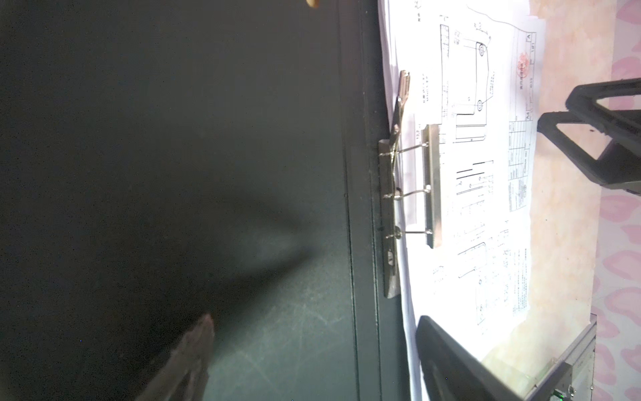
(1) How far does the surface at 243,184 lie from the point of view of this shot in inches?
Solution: Roughly 3.9 inches
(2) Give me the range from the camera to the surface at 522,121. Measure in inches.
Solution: Roughly 9.1 inches
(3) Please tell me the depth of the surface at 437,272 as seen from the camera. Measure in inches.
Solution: Roughly 6.9 inches
